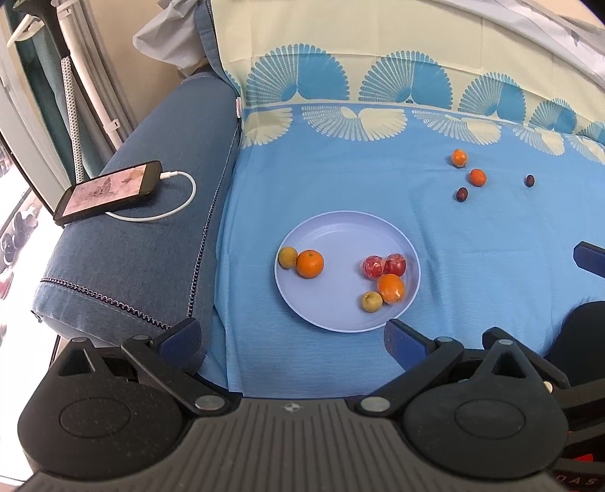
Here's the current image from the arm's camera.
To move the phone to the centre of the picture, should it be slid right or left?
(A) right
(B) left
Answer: (A) right
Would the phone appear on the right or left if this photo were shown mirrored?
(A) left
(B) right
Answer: (B) right
